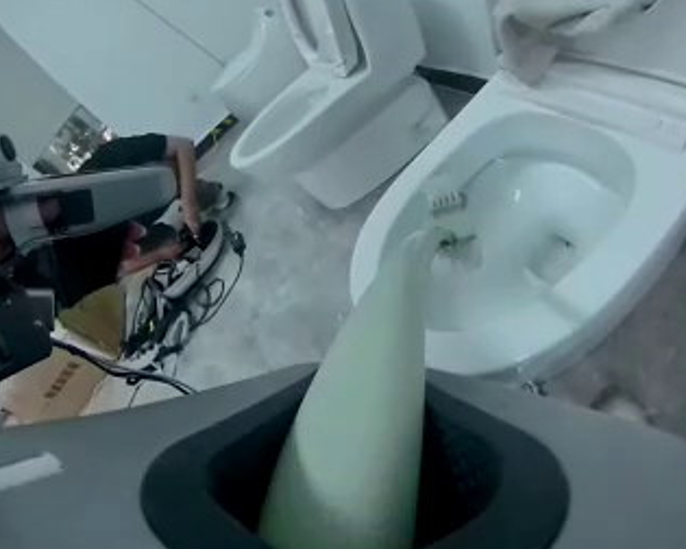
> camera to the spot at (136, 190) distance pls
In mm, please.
181 mm
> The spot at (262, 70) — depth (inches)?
59.5 in
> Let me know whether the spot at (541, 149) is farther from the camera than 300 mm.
yes
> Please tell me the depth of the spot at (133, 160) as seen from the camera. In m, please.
1.212 m
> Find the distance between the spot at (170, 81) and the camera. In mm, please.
1999 mm
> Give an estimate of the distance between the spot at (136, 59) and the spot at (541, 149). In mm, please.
2581 mm
